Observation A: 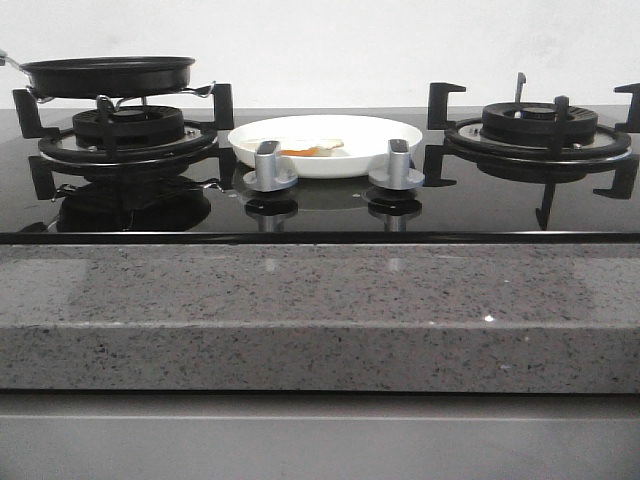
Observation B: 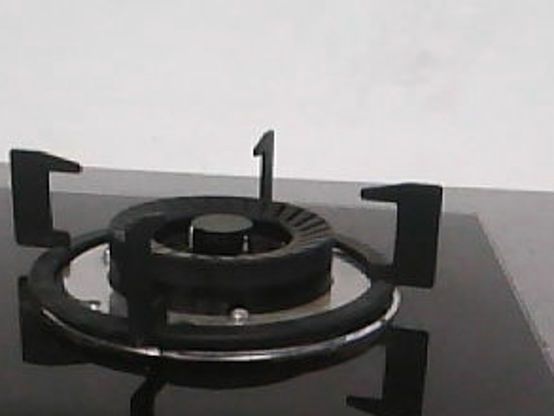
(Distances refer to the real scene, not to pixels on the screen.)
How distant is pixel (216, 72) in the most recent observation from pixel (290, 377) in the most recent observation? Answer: 38.5 cm
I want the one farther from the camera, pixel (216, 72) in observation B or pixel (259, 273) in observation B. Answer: pixel (216, 72) in observation B
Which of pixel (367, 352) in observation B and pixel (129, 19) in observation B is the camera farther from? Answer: pixel (129, 19) in observation B
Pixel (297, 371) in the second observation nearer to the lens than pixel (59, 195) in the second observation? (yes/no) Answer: yes
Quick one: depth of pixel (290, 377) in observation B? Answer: 37.0 cm
